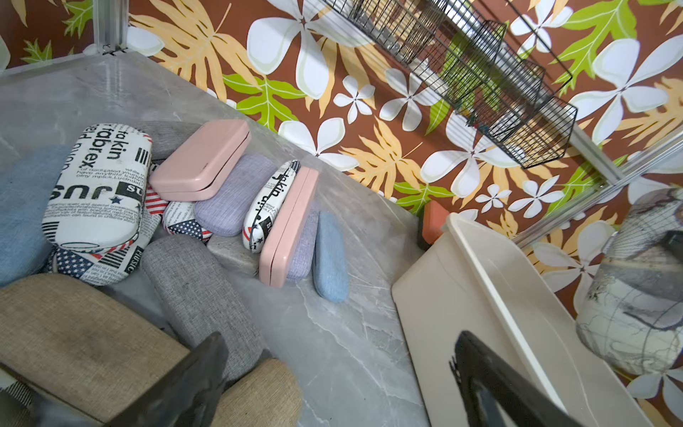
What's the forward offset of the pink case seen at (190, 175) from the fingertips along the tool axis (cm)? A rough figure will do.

roughly 20cm

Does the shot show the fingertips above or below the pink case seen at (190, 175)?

below

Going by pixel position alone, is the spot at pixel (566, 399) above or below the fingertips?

below

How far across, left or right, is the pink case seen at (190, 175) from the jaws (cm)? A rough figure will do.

left 17cm

